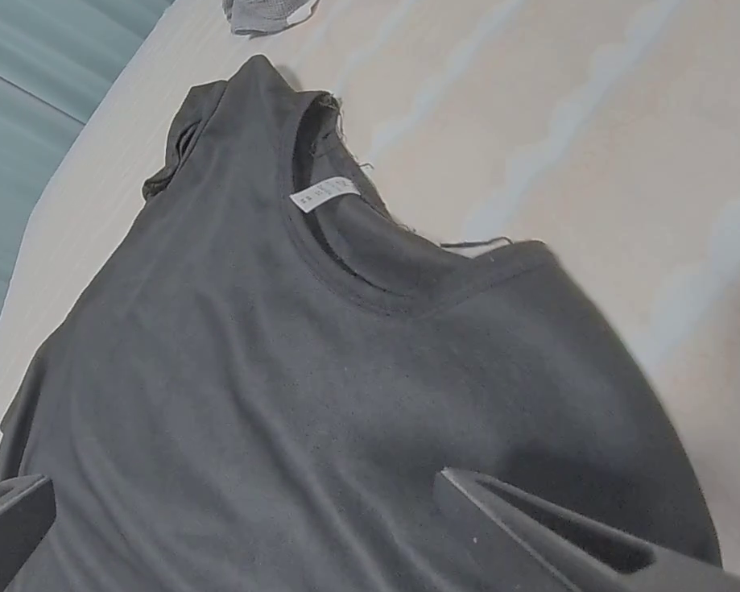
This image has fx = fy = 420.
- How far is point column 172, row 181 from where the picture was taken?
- approximately 340 mm
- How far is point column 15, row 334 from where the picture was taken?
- approximately 610 mm
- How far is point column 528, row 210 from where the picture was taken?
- approximately 163 mm
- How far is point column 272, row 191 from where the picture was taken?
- approximately 252 mm
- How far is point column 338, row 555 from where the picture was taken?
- approximately 142 mm
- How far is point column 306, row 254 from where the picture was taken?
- approximately 214 mm
